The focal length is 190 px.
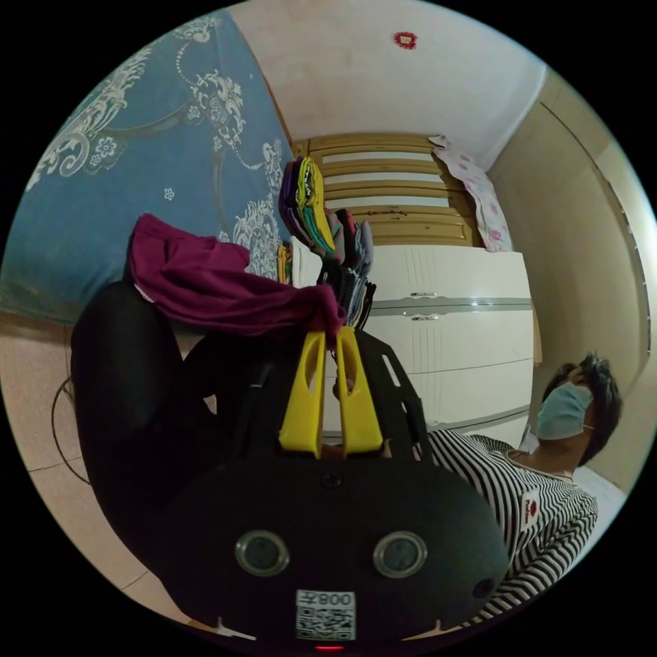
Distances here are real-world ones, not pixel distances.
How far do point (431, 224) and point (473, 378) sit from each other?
1.95m

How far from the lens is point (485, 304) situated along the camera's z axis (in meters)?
1.81

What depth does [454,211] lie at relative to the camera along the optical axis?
1.99 m

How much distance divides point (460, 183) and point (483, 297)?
187.2 cm

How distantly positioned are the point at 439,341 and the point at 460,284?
2.381 ft

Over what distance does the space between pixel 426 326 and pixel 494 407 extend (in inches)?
53.28

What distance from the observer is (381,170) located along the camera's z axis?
215.1 cm

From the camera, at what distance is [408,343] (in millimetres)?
1921

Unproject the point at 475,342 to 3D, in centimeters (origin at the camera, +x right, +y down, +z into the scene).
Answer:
(165.0, 9.1, 181.6)

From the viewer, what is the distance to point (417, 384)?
74.02 inches

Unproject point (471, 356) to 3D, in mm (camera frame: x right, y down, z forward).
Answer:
(1592, 252, 1816)

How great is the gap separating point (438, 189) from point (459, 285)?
154.3cm

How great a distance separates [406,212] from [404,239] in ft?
1.43

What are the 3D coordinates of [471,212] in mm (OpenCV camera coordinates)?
(1987, -1717, 1934)

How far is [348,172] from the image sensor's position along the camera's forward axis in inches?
87.30

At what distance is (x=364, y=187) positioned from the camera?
220.0cm

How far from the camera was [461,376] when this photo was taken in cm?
182.0

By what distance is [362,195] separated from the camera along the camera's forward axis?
2.20 metres
